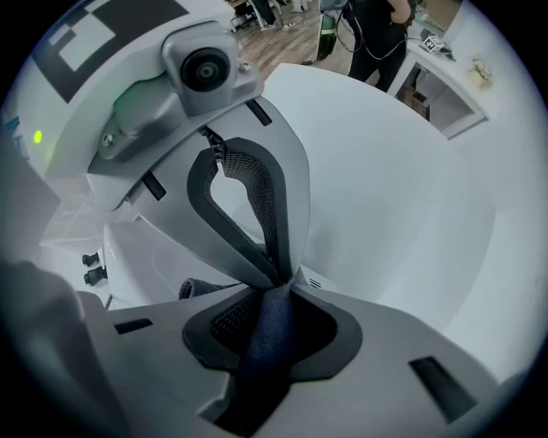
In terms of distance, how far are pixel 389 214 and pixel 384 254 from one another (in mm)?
102

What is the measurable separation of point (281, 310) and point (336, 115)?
0.410m

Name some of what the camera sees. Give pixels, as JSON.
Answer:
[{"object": "dark blue cloth", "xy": [265, 342]}]

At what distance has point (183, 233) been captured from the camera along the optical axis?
79 millimetres

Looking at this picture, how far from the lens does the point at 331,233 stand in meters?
0.287

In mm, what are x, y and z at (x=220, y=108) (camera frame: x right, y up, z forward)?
(-38, 80, 70)

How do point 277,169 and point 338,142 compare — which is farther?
point 338,142

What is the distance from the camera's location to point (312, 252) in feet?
0.978

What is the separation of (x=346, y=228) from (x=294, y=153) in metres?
0.251

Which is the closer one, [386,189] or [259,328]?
[259,328]

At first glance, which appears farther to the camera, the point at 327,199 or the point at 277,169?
the point at 327,199

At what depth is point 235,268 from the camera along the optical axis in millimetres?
94

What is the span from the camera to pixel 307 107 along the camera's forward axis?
27.4cm

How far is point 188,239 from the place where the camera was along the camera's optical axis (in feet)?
0.264

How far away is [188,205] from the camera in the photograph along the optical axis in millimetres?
78

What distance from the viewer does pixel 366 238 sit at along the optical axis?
0.270 m

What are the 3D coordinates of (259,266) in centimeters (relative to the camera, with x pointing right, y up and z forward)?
(-1.1, -3.7, 10.0)

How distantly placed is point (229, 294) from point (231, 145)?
0.097 m
